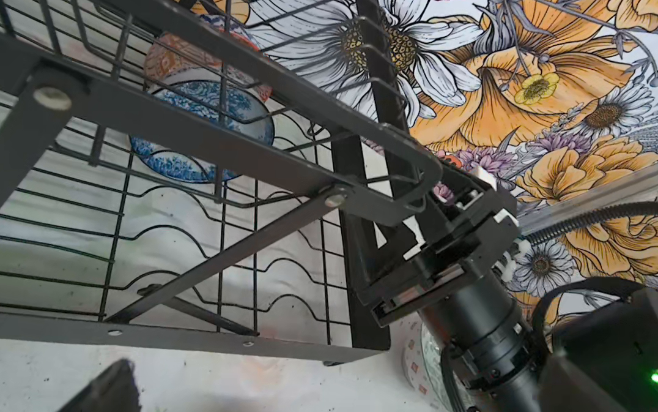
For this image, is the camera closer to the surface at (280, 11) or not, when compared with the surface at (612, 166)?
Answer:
yep
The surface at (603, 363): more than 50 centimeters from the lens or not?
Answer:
nope
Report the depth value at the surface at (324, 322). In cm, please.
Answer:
44.5 centimeters
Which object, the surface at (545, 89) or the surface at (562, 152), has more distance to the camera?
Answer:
the surface at (562, 152)
